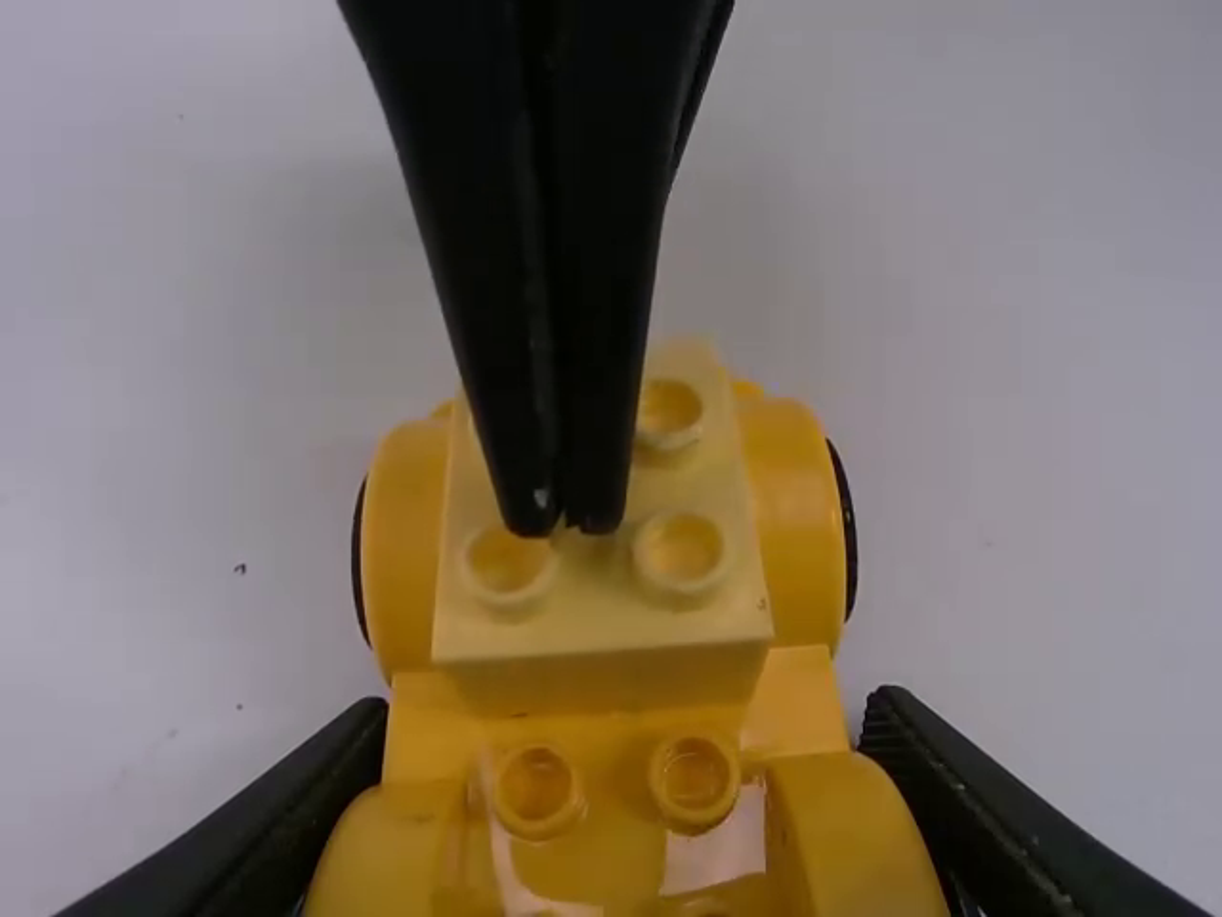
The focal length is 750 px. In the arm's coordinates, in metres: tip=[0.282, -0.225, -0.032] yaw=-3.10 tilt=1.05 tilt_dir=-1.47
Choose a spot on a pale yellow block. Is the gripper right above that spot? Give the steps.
Pale yellow block: at (600, 639)
Where the gripper would land: (631, 736)
Offset right in the image ≈ -0.001 m
Offset up in the image ≈ 0.002 m
Image right, in the arm's axes = (cos(yaw), sin(yaw)) = (cos(-3.10), sin(-3.10)) = (-0.999, -0.042)
Image up, in the arm's axes = (-sin(yaw), cos(yaw)) = (0.042, -0.999)
Move = offset right × image right + offset up × image up = -0.001 × (-0.999, -0.042) + 0.002 × (0.042, -0.999) = (0.001, -0.002) m
New position = tip + move = (0.282, -0.225) + (0.001, -0.002) = (0.283, -0.227) m
Length of the move = √(0.001² + (-0.002)²) = 0.002 m
Lined up (within 0.02 m)? 0.002 < 0.02, so yes
